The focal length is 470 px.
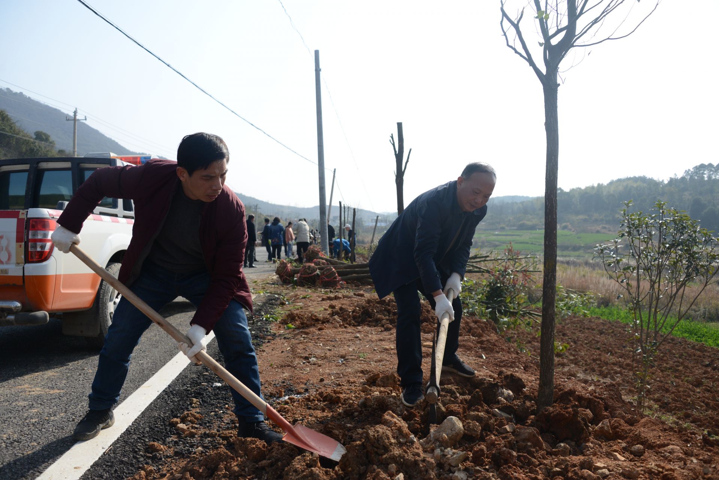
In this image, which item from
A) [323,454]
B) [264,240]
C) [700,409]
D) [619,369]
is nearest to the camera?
[323,454]

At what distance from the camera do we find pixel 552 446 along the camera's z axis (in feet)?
8.77

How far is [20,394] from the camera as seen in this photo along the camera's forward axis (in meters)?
3.36

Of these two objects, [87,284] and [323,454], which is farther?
[87,284]

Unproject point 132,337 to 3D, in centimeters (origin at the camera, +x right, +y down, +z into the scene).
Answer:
(-131, 56, 270)

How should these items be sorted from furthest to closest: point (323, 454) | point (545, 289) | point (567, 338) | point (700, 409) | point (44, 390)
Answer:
point (567, 338) → point (700, 409) → point (44, 390) → point (545, 289) → point (323, 454)

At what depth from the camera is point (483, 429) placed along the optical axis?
2.69m

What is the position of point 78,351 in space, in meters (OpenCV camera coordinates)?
(-2.76, 1.10, 4.61)

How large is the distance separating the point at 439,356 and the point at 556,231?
1035 millimetres

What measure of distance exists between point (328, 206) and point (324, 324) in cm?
2071

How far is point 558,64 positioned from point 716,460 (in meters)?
2.24

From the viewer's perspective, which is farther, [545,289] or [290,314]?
[290,314]

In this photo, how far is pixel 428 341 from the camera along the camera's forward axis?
5133 mm

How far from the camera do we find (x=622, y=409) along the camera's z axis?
128 inches

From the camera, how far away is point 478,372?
399 centimetres

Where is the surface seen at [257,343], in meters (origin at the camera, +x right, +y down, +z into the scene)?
(-1.15, 1.17, 5.27)

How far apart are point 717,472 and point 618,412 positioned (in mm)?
1097

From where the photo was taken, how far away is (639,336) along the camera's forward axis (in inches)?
172

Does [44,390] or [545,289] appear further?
[44,390]

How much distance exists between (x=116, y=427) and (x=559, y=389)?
293 cm

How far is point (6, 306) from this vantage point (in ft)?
12.3

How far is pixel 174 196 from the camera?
8.74 ft

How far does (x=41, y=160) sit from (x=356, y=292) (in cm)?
668
